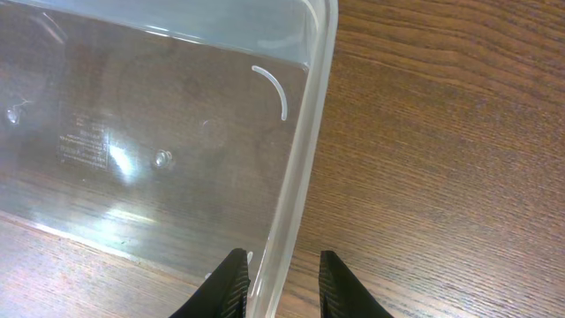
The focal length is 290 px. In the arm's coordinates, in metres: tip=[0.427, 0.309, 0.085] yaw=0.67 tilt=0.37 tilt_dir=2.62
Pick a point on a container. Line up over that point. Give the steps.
Container: at (163, 93)
Where the gripper would land: (300, 200)
Offset right in the picture ≈ -0.093 m
Offset up in the picture ≈ 0.070 m
Picture right, in the arm's axes = (cos(yaw), sin(yaw)) = (cos(0.67), sin(0.67)) = (0.784, 0.621)
Picture up, in the arm's axes = (-sin(yaw), cos(yaw)) = (-0.621, 0.784)
Move = offset right × picture right + offset up × picture up = -0.093 × (0.784, 0.621) + 0.070 × (-0.621, 0.784) = (-0.116, -0.003) m
New position = tip + move = (0.427, 0.309) + (-0.116, -0.003) = (0.311, 0.306) m
Length of the move = √((-0.116)² + (-0.003)²) = 0.116 m
Lined up before moving (within 0.02 m)? 0.116 ≥ 0.02, so no
